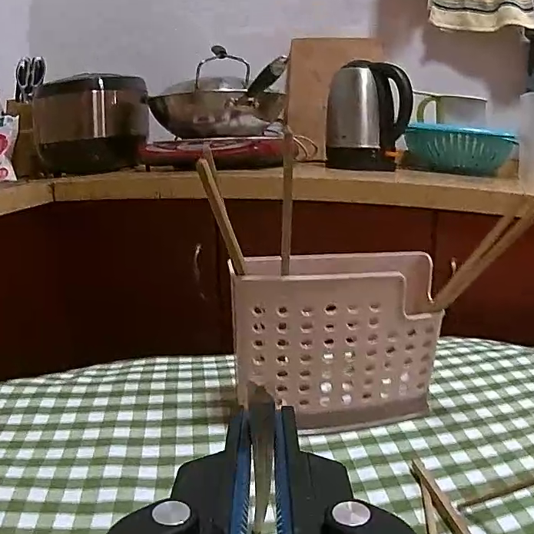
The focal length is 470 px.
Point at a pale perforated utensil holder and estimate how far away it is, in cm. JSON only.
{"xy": [341, 337], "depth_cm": 38.0}
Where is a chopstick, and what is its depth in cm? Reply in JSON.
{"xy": [205, 167], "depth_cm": 30.4}
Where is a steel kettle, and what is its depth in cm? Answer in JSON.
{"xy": [367, 118], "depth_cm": 87.7}
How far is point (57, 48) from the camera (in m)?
1.352
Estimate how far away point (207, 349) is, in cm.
89.8
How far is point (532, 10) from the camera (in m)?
0.890
